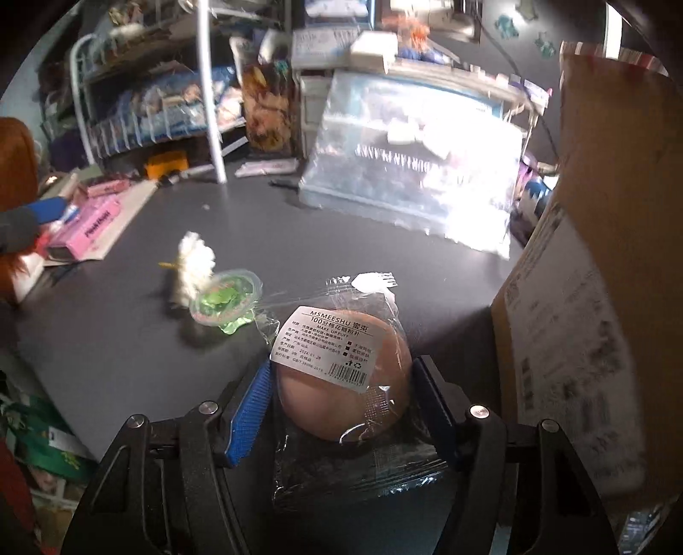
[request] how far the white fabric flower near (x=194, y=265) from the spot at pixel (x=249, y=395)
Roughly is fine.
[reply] approximately 4 inches
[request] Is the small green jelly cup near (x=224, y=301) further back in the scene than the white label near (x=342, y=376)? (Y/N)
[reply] Y
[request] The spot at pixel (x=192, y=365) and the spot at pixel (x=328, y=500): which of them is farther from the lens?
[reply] the spot at pixel (x=192, y=365)
